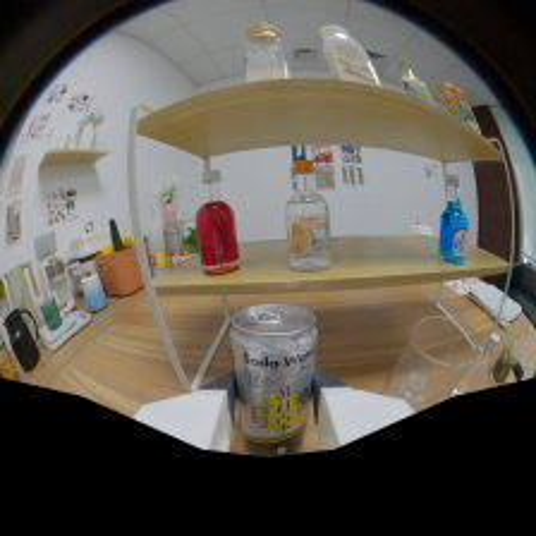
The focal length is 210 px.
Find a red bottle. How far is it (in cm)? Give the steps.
Pixel: (214, 221)
Edge pixels: (197, 225), (233, 219)
Apparent span = √((233 - 197)² + (225 - 219)²) = 36 px
Real span ≈ 3.3 cm
Depth = focal length · real span / apparent span = 210 · 3.3 / 36 = 19.2 cm
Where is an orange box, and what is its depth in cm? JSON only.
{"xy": [120, 273], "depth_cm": 53.7}
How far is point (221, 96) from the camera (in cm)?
12.2
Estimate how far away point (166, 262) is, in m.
0.641
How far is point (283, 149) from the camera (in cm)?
174.6
